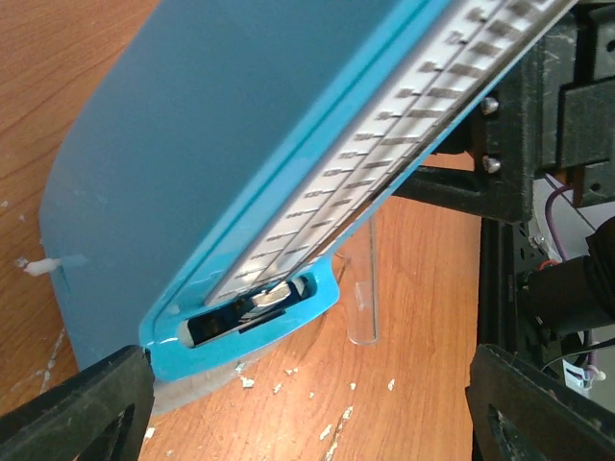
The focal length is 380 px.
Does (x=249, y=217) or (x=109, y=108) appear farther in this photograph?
(x=109, y=108)

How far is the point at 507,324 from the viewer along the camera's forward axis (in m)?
0.327

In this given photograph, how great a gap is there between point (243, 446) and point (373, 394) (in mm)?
88

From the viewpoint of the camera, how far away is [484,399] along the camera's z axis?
0.280 ft

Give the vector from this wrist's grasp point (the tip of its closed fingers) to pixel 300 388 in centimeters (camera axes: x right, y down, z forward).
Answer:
(-0.4, 4.8, 10.4)

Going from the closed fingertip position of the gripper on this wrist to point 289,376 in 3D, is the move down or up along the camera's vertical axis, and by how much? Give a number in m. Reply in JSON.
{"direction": "down", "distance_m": 0.041}

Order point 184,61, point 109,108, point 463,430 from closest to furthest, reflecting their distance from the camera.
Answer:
point 184,61 < point 109,108 < point 463,430

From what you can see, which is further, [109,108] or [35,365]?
[35,365]

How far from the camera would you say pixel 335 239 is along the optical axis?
11.3 centimetres

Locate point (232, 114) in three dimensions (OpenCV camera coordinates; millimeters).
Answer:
(-14, -23, 73)

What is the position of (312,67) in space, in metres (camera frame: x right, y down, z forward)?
(0.001, -0.026, 0.060)

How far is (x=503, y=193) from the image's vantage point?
5.23 inches

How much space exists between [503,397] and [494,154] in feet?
0.271

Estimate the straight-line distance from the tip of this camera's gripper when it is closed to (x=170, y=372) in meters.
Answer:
0.041

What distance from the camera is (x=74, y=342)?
13.8cm

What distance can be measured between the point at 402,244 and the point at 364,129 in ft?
0.821

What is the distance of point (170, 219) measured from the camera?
8.8cm

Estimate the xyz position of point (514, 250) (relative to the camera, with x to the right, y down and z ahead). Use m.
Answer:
(0.217, 0.019, 0.386)

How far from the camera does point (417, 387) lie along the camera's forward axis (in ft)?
0.810

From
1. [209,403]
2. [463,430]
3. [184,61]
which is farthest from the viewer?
[463,430]

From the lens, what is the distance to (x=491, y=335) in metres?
0.316

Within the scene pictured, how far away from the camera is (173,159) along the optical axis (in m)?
0.086

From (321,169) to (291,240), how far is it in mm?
29

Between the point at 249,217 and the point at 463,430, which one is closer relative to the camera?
the point at 249,217

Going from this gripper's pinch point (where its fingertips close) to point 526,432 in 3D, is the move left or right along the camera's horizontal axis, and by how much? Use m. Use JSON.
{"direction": "right", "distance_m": 0.040}

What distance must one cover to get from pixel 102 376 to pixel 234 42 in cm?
7.0

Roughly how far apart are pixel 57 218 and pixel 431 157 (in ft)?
1.164
